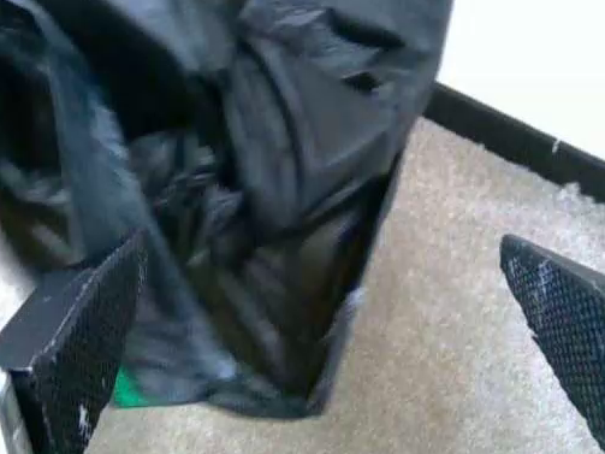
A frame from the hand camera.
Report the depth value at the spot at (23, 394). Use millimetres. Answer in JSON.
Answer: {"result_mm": 65}
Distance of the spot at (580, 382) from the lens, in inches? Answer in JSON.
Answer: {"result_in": 3.6}
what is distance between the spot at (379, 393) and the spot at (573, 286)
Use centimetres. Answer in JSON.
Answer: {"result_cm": 38.2}
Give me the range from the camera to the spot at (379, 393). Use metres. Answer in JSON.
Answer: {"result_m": 0.450}
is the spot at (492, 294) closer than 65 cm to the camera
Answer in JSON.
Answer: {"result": true}
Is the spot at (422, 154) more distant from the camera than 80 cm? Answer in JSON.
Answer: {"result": false}
